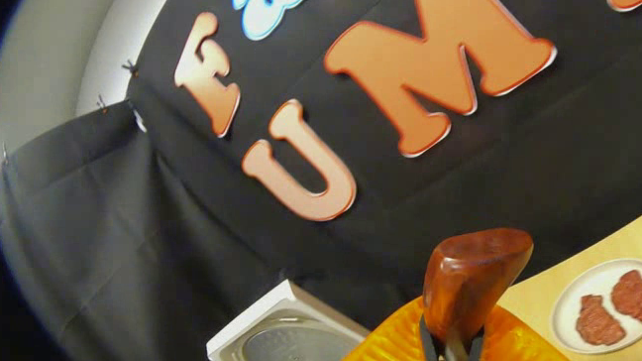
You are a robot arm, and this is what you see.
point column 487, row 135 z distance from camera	54 centimeters.
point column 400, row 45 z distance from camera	54 centimeters.
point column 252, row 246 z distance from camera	106 centimeters.
